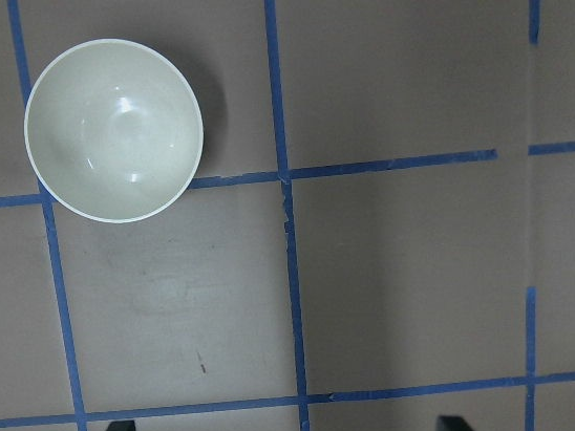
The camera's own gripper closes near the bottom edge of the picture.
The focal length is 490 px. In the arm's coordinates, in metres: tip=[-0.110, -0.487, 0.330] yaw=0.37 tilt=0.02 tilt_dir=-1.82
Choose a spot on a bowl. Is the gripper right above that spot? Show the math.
Bowl: pixel (112, 125)
Going straight down, the gripper lands at: (264, 266)
Error right in the picture ≈ -0.147 m
Error up in the picture ≈ 0.142 m
Picture right, in the arm's axes = (cos(yaw), sin(yaw)) = (cos(0.37), sin(0.37)) = (0.932, 0.362)
Picture up, in the arm's axes = (-sin(yaw), cos(yaw)) = (-0.362, 0.932)
Move = error right × picture right + error up × picture up = -0.147 × (0.932, 0.362) + 0.142 × (-0.362, 0.932) = (-0.188, 0.079) m
Target = tip + move = (-0.110, -0.487) + (-0.188, 0.079) = (-0.298, -0.408) m
Length of the move = √((-0.188)² + 0.079²) = 0.204 m
Lined up (within 0.02 m)? 0.204 ≥ 0.02, so no
